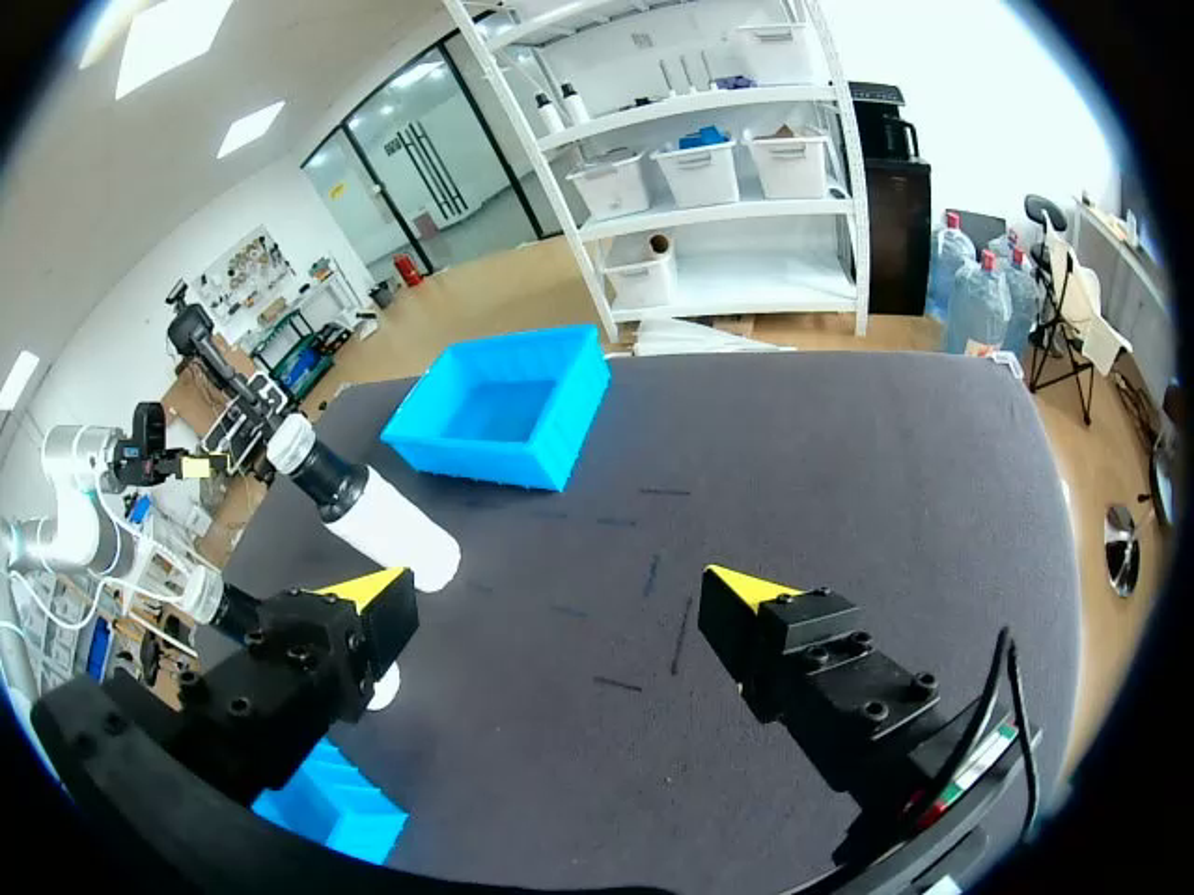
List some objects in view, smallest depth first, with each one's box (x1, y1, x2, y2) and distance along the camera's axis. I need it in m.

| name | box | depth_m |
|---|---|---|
| white bottle | [267, 414, 461, 593] | 0.261 |
| blue plastic bin | [381, 326, 610, 490] | 0.474 |
| white storage bin | [746, 129, 828, 200] | 0.858 |
| white storage bin | [651, 140, 739, 209] | 1.009 |
| white metal shelf | [578, 185, 854, 242] | 1.010 |
| white bottle | [562, 82, 590, 125] | 1.031 |
| white storage bin | [565, 153, 649, 220] | 1.196 |
| white storage bin | [604, 235, 677, 310] | 1.432 |
| white metal shelf | [612, 254, 856, 323] | 1.466 |

